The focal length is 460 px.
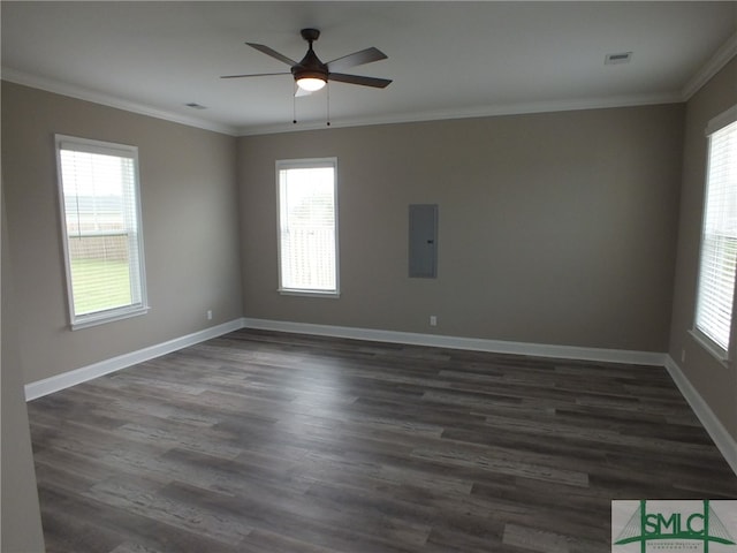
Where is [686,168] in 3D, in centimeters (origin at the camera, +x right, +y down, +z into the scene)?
(305, -103, 443)

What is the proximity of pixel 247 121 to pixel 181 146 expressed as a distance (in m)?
0.89

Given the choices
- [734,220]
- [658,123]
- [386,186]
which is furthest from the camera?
[386,186]

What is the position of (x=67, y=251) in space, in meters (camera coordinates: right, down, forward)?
(-2.79, -0.23, 4.29)

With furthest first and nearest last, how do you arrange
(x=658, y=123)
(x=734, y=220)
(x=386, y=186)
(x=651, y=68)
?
(x=386, y=186) > (x=658, y=123) > (x=651, y=68) > (x=734, y=220)

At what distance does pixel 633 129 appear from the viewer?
4.73 m

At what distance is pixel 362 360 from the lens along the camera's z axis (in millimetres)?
5172

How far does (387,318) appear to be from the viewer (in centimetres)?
592

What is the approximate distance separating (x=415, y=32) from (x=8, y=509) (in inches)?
124

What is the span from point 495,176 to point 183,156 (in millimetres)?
3688

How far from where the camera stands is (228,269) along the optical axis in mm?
6430

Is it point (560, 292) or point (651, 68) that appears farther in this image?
point (560, 292)

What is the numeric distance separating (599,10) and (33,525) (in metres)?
3.52

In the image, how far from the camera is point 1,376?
1.17 metres

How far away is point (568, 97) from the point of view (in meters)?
4.73

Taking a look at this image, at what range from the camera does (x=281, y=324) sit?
652 cm

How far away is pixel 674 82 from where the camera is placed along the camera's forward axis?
419 cm

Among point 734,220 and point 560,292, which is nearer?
point 734,220

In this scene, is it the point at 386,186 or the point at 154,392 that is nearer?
the point at 154,392

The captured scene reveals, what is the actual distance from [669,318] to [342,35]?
4233 millimetres

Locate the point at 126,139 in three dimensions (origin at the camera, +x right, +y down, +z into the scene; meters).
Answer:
(-2.54, -1.43, 4.84)

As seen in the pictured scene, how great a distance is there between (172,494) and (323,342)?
10.7 feet

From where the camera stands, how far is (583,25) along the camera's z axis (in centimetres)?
294
